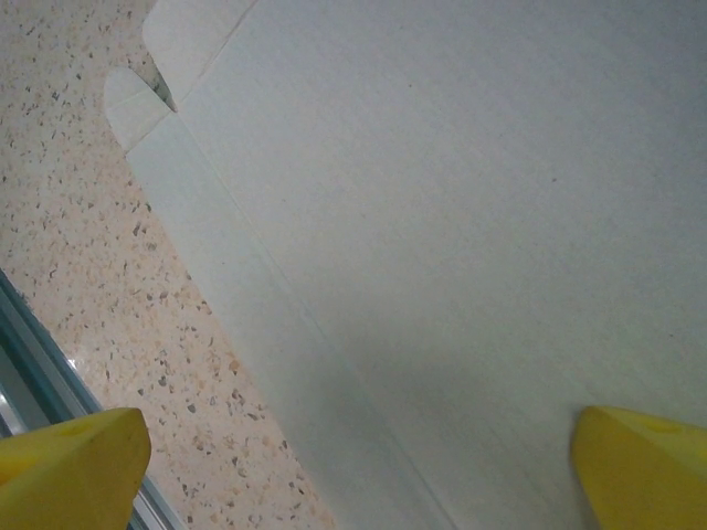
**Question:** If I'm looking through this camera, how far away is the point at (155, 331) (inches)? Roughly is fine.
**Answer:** 6 in

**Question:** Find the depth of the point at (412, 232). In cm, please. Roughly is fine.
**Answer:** 11 cm

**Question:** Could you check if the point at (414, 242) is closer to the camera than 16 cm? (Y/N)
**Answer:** Y

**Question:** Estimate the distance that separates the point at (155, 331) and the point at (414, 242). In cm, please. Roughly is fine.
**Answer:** 10 cm

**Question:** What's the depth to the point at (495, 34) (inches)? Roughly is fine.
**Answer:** 4 in

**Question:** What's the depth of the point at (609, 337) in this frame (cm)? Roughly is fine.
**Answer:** 9 cm

